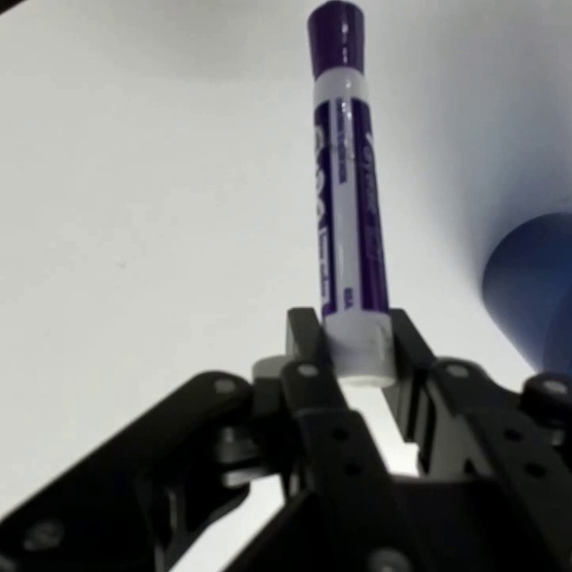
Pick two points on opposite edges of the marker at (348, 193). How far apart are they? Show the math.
Physical size ≈ 1.8 cm
Edge pixels: (317, 196), (377, 191)
Apparent size = √((377 - 317)² + (196 - 191)²) = 60 px
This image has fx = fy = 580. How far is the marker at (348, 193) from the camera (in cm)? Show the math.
Depth = focal length × physical size / apparent size = 580 × 1.8 / 60 = 17.4 cm
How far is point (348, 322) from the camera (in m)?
0.155
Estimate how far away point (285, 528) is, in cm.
8.6
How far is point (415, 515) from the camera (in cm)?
8.4
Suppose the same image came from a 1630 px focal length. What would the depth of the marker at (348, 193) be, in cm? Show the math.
Depth = focal length × physical size / apparent size = 1630 × 1.8 / 60 = 48.9 cm
